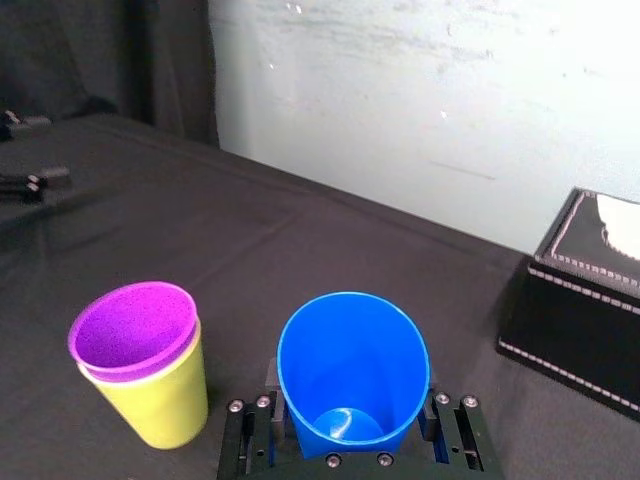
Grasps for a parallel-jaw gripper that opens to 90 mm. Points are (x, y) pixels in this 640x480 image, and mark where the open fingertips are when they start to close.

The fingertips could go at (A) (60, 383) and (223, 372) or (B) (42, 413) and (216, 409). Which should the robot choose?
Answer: A

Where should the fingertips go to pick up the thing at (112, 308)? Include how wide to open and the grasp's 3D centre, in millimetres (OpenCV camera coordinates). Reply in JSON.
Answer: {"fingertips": [[68, 393], [218, 325]], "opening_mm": 86, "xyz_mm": [-102, 65, 229]}

